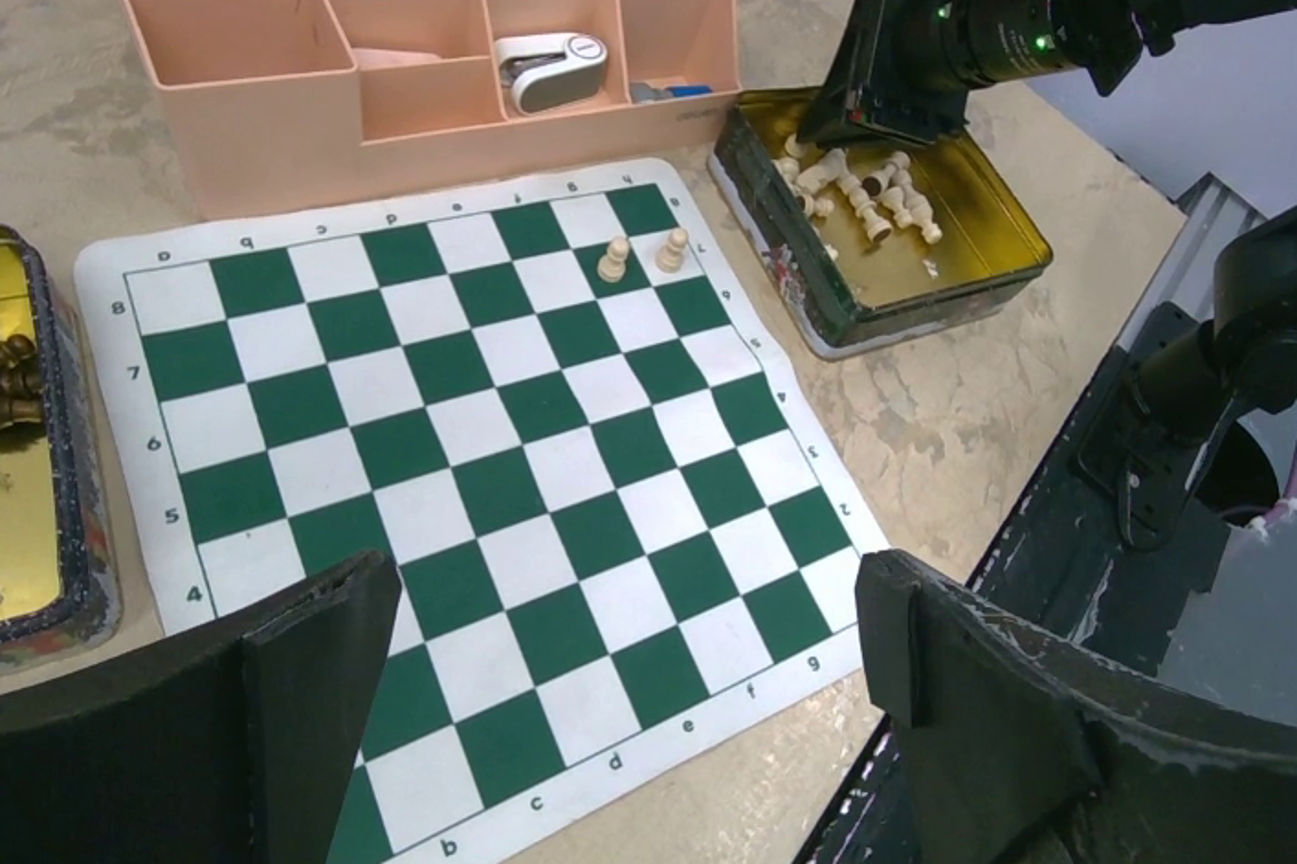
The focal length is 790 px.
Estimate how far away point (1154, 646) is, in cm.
44.7
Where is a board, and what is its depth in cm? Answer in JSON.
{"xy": [393, 386], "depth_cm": 39.1}
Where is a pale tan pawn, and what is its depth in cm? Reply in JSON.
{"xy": [615, 261], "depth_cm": 45.5}
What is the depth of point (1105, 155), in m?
0.68
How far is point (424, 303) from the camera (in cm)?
41.6
